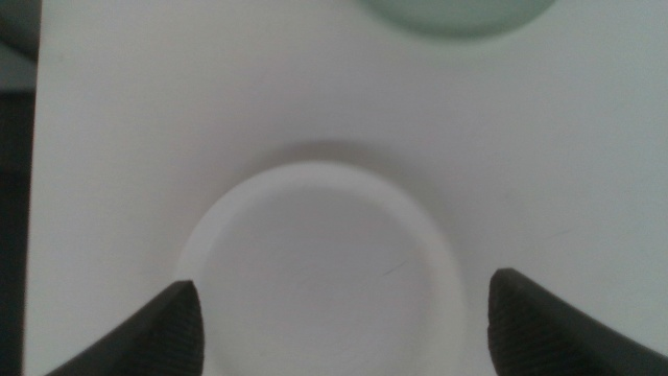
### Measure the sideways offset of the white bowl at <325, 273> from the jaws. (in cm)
1.0 cm to the left

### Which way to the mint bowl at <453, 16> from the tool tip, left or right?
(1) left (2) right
(2) right

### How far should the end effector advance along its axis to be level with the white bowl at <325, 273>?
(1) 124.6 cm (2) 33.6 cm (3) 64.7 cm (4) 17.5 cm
(4) 17.5 cm

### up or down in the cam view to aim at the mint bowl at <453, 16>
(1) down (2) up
(2) up

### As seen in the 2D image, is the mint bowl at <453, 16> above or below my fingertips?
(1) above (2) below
(1) above

